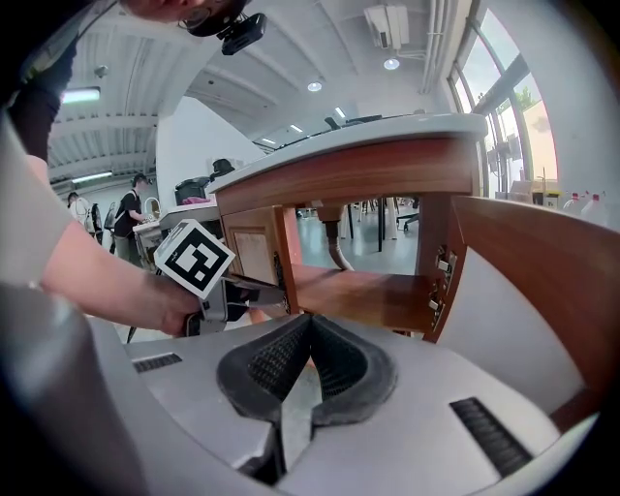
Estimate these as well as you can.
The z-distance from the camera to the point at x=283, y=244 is 25.7 cm.
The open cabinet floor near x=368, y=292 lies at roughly 37.9 cm from the camera.
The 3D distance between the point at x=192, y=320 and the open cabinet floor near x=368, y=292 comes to 39.3 cm.
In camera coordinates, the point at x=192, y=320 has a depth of 14.2 cm.
